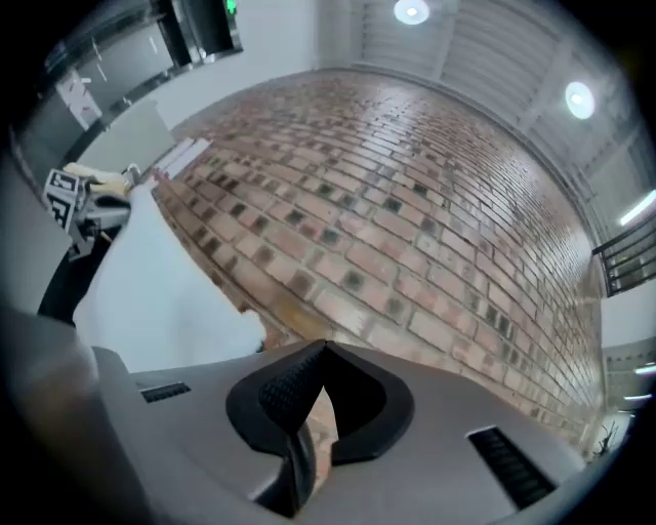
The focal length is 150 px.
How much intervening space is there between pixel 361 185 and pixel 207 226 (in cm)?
45.3

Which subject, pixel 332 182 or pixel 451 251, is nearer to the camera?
pixel 451 251

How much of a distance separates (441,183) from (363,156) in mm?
281

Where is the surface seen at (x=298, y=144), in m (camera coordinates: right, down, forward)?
(-0.116, -0.444, 0.497)

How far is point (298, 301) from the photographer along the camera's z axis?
29.6 centimetres

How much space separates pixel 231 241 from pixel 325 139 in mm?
501

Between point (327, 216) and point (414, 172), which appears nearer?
point (327, 216)

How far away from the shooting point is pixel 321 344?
10.1cm

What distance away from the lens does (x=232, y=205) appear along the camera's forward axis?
39.0 cm

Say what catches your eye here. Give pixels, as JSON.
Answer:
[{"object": "cloth", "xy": [153, 296]}]

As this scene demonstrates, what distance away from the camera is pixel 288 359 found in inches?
3.09

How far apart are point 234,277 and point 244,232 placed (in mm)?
116

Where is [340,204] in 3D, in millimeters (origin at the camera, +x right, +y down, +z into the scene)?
(29, -147, 382)

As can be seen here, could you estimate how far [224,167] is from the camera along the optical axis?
1.522 feet

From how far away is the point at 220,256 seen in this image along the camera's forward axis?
33.2 cm

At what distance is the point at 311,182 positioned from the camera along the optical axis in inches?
16.29

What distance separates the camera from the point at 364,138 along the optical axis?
51.0 cm
